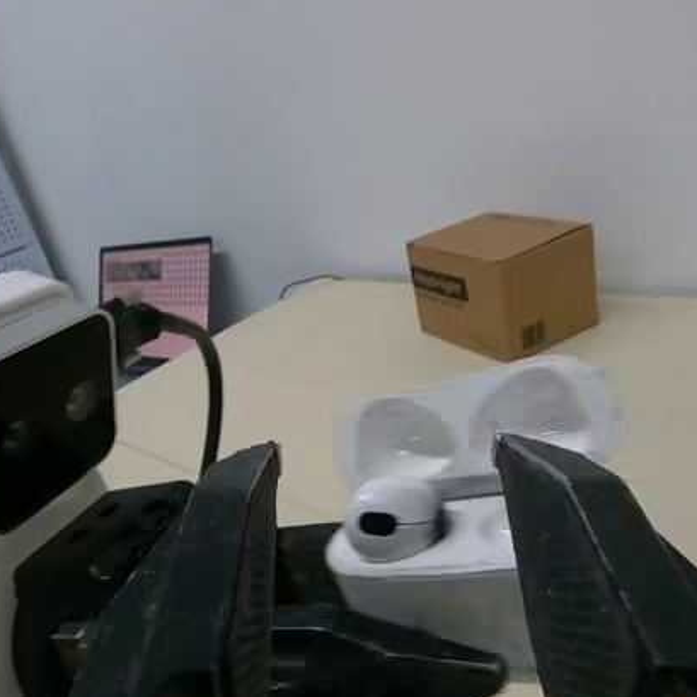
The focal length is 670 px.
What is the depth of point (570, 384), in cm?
11.2
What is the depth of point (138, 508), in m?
0.177
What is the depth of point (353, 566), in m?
0.118
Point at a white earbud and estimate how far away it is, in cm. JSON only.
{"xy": [394, 513], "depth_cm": 11.8}
